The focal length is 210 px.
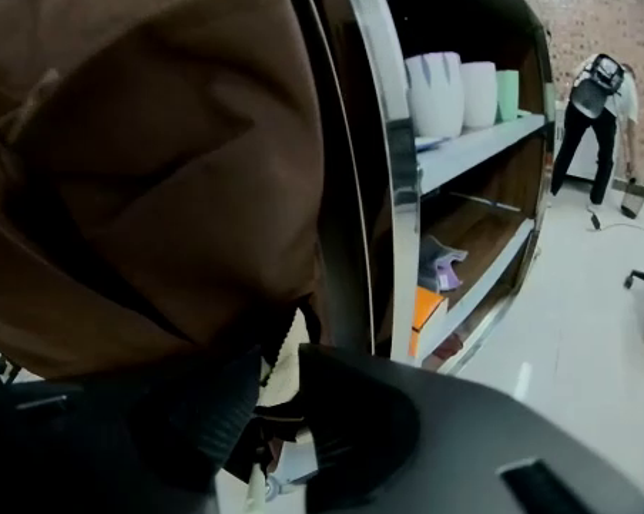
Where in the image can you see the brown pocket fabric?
(151, 177)

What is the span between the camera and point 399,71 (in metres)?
0.081

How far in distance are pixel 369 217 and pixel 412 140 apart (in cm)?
4.8

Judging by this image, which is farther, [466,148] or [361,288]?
[466,148]

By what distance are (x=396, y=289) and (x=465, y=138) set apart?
0.189m

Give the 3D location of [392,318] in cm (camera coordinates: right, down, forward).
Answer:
(5.4, 4.6, 16.2)

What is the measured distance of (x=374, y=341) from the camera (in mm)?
189

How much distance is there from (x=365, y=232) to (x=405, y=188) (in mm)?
35

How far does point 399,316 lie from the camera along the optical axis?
16.4 centimetres

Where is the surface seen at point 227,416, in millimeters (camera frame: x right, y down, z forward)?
(-34, 63, 68)

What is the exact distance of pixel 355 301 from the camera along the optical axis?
0.172 meters

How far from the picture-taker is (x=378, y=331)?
0.587ft

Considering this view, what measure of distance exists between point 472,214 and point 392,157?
68.8cm

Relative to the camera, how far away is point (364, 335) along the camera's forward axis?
19.0 cm

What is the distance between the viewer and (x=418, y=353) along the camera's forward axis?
0.313m

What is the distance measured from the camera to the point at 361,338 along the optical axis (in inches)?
7.63
